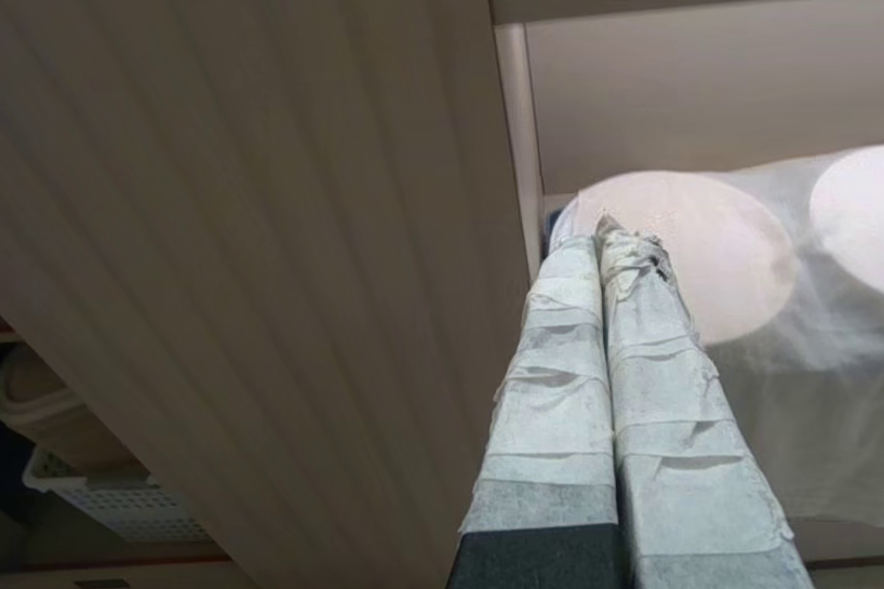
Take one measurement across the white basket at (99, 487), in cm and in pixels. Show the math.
Actual span ≈ 22.8 cm
Opposite edges: (33, 451), (199, 541)
Span in pixels = sqrt((199 - 33)^2 + (541 - 451)^2) = 189 px
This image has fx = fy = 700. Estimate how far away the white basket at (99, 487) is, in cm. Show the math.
Depth = focal length * actual span / span in pixels = 700 * 22.8 / 189 = 84.4 cm
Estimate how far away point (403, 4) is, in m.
0.345
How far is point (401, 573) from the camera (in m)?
0.845
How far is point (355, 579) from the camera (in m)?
0.855
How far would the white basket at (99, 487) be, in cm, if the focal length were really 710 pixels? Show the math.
Depth = focal length * actual span / span in pixels = 710 * 22.8 / 189 = 85.7 cm
